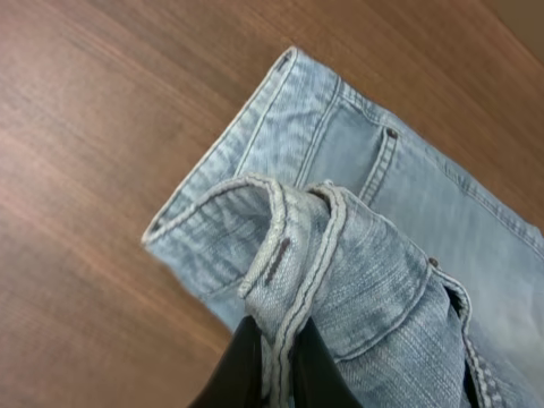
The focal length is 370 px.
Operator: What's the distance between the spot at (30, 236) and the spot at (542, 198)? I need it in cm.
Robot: about 38.9 centimetres
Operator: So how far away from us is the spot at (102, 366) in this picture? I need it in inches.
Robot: about 7.6 inches
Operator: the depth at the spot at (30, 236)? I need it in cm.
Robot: about 19.2 centimetres
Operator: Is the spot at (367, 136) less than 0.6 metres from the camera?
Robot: yes
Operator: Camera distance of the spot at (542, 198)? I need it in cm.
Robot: about 32.0 centimetres
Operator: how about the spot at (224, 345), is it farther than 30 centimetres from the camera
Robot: no
